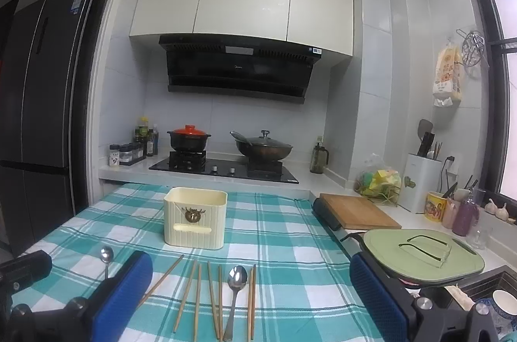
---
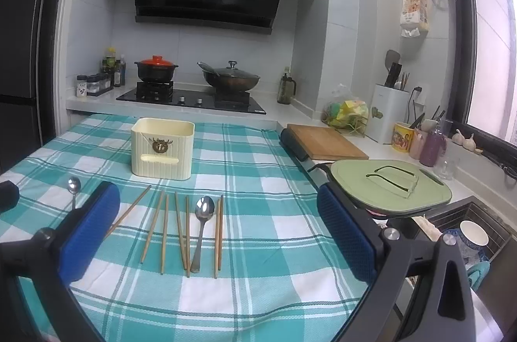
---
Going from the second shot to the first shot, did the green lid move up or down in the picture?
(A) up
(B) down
(B) down
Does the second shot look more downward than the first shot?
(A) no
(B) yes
(B) yes
